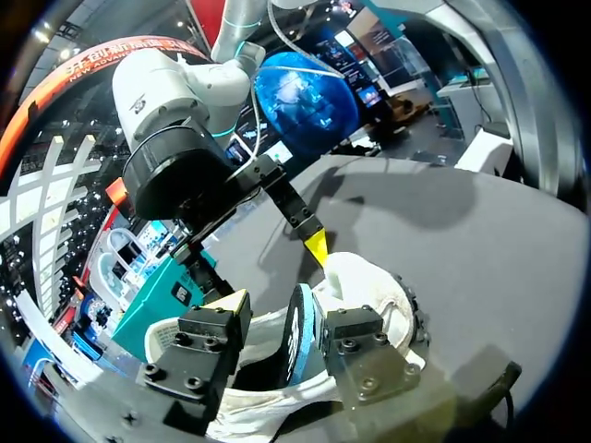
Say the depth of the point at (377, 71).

138.0 inches

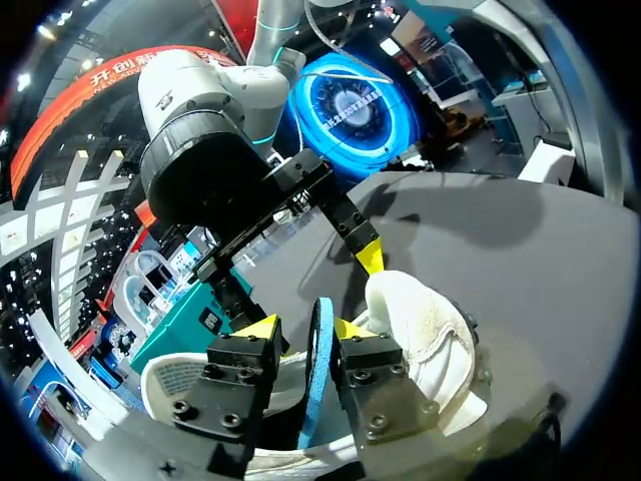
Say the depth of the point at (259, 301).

21.3 inches

